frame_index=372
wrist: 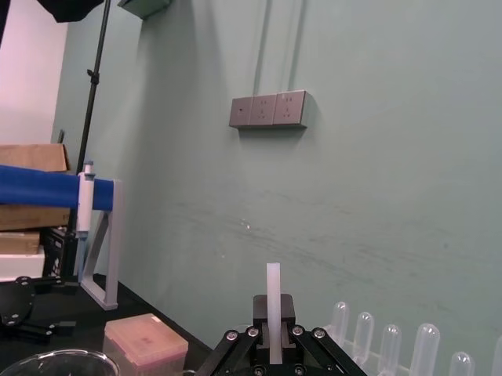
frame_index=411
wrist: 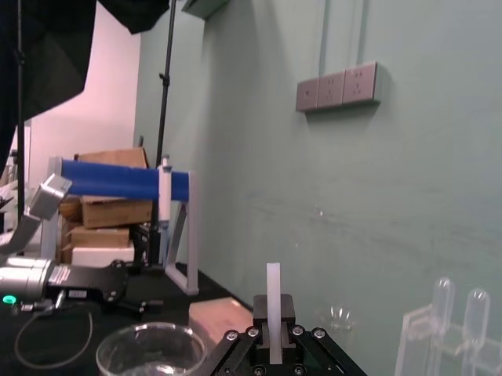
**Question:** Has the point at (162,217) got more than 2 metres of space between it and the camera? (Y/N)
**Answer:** N

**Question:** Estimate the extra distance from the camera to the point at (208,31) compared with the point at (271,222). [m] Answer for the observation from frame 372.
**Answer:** The range offset of the point at (208,31) beyond the point at (271,222) is 0.282 metres.

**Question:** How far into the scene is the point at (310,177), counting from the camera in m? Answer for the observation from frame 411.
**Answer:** In camera coordinates, the point at (310,177) has a depth of 0.917 metres.

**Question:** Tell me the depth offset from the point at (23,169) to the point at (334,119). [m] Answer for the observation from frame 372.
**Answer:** The extra depth of the point at (334,119) over the point at (23,169) is 0.188 metres.

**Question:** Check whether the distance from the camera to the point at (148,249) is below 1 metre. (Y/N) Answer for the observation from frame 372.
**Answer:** N

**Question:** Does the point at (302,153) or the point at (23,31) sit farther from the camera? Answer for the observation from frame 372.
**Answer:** Between the point at (302,153) and the point at (23,31), the greater distance from the camera belongs to the point at (23,31).

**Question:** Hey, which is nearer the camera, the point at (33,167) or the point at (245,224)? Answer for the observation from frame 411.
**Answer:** Of the point at (33,167) and the point at (245,224), the camera is closer to the point at (245,224).

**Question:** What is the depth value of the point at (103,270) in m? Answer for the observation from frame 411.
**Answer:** Measured from the camera, the point at (103,270) is 0.447 metres away.

